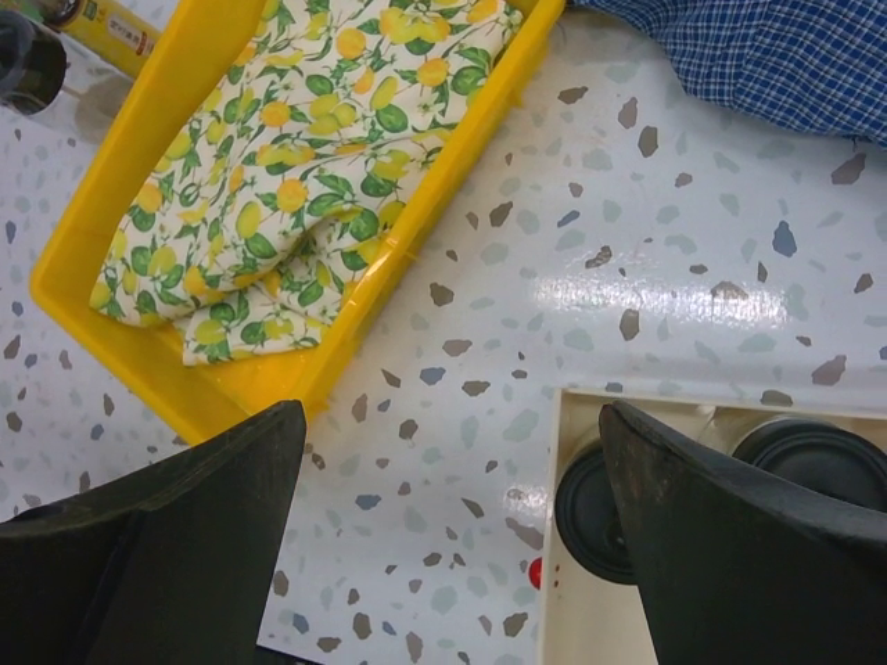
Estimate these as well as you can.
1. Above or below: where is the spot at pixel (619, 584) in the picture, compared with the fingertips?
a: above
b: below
b
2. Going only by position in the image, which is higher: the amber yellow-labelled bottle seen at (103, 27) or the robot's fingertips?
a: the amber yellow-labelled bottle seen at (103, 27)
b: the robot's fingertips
a
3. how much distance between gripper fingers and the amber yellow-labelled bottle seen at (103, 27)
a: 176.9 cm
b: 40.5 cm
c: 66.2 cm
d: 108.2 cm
b
